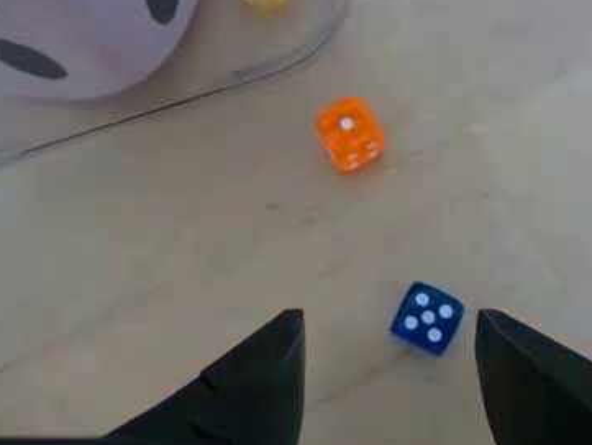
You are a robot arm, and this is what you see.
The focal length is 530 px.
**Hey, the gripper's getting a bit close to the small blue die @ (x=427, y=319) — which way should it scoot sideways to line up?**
Right.

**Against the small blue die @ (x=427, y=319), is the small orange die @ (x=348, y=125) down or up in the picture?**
Up.

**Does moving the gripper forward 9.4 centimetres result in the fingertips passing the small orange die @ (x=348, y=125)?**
Yes.

